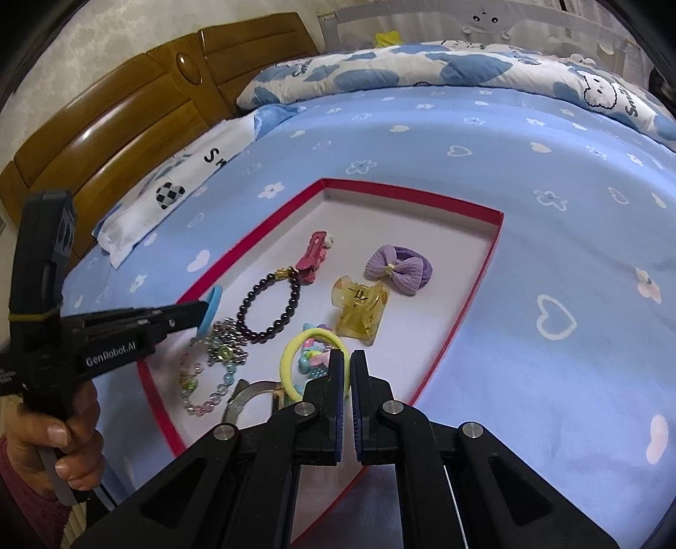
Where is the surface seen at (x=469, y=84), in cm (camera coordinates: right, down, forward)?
(38.1, -61.9, 52.8)

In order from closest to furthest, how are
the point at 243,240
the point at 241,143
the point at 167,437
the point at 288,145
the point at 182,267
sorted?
the point at 167,437 < the point at 243,240 < the point at 182,267 < the point at 288,145 < the point at 241,143

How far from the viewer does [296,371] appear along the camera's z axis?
6.58 inches

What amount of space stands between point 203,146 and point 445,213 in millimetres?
715

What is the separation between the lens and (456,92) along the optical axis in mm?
502

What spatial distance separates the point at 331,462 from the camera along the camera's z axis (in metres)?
0.067

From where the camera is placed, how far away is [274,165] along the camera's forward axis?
16.84 inches

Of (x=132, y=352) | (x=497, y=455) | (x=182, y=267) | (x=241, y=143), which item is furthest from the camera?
(x=241, y=143)

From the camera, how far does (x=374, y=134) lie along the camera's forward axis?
1.308ft

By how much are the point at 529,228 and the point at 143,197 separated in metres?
0.726

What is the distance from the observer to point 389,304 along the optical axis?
0.185 meters

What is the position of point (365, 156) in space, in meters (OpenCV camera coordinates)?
(0.034, -0.198, 0.349)

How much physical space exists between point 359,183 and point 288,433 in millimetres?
256

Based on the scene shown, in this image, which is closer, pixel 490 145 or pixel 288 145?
pixel 490 145

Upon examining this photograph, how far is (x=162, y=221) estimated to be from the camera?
0.459 metres

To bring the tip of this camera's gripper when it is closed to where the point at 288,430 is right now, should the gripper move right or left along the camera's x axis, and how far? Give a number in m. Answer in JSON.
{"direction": "left", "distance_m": 0.017}

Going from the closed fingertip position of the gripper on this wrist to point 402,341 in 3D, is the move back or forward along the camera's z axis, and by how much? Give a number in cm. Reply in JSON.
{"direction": "forward", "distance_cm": 3.5}

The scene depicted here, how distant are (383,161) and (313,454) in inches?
13.80

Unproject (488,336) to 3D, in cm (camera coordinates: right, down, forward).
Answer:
(9.5, 3.1, 14.9)

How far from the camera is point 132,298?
0.296m

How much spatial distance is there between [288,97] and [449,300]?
40.06 inches

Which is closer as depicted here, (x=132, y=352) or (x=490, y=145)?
(x=132, y=352)

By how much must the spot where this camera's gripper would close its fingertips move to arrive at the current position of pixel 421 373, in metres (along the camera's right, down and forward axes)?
(0.046, 0.014, 0.017)

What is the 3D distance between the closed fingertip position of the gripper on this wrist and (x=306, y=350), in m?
0.043

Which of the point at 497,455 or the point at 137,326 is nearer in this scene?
the point at 497,455

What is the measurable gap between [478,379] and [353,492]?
9.7cm

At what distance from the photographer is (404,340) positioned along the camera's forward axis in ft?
0.537
